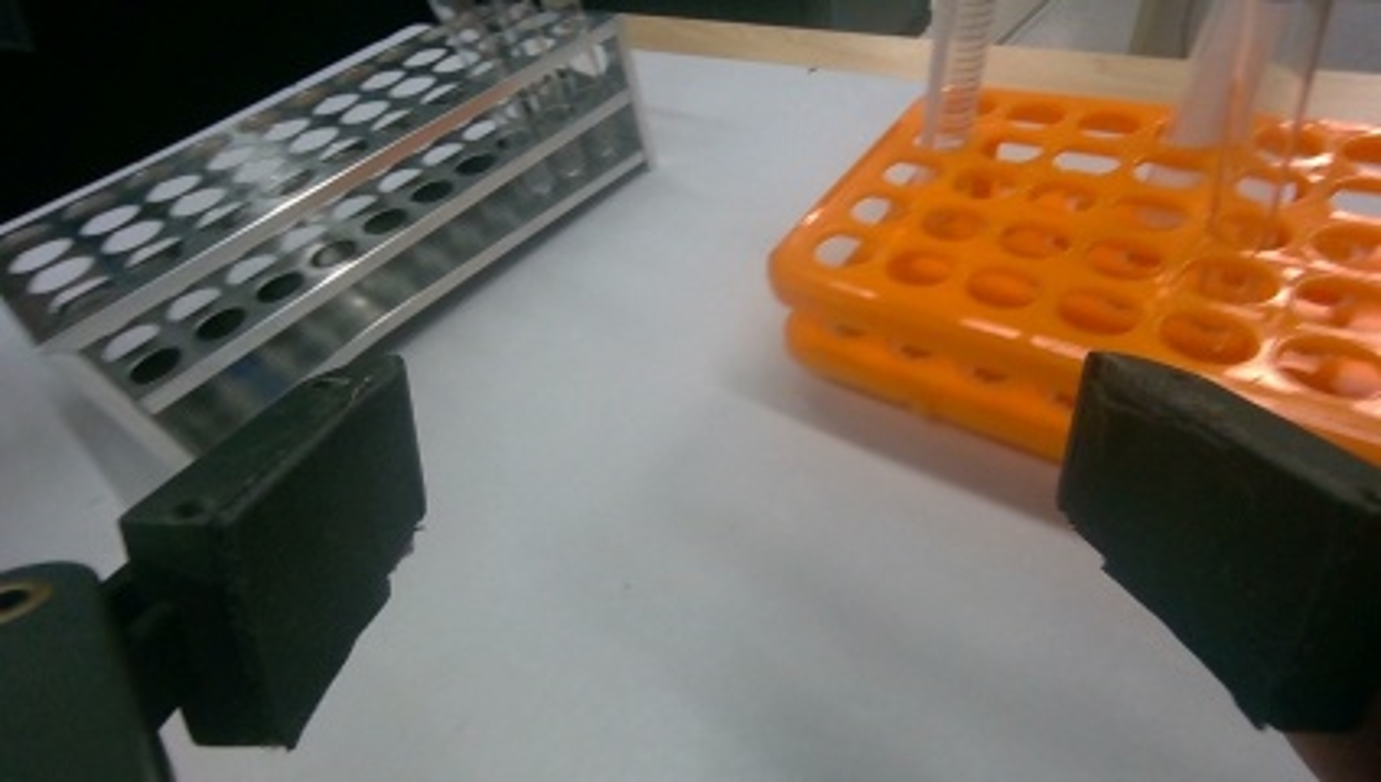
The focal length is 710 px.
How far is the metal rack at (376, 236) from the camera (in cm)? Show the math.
True size ≈ 23.8 cm
Edge pixels: (59, 363), (630, 78)
Size in the image = √((630 - 59)² + (363 - 78)²) = 638 px
Depth = focal length · true size / size in the image = 710 · 23.8 / 638 = 26.5 cm
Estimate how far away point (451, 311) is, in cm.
30.1
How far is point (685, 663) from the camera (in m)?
0.18
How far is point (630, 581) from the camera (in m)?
0.20
